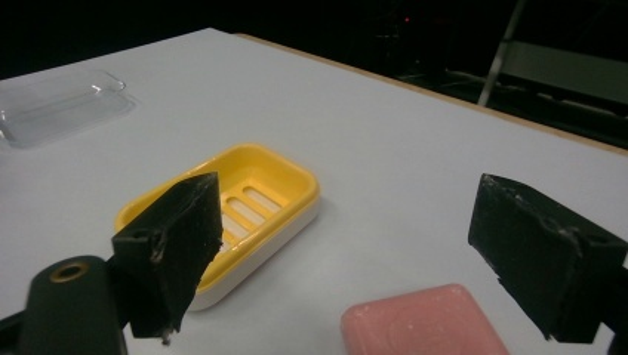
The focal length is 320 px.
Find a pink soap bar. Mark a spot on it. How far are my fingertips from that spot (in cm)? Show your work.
Where the fingertips would meet: pixel (338, 196), depth: about 11.2 cm
Pink soap bar: pixel (428, 321), depth: about 17.1 cm
Ahead = object depth - fingertip depth = 17.1 - 11.2 = 5.9 cm
Right of the fingertips: about 5.3 cm
Down from the fingertips: about 7.1 cm
Distance = sqrt(ahead^2 + right^2 + down^2) = sqrt(5.9^2 + 5.3^2 + 7.1^2) = 10.6 cm
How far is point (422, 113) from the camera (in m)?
0.406
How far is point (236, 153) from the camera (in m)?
0.277
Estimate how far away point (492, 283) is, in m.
0.223
